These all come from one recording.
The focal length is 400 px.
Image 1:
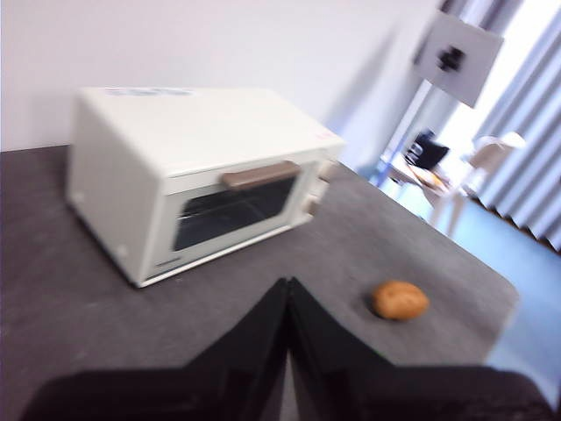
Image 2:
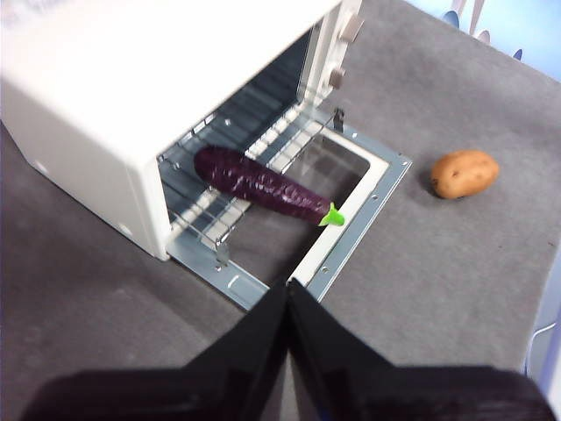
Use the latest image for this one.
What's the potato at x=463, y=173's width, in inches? 2.5 inches
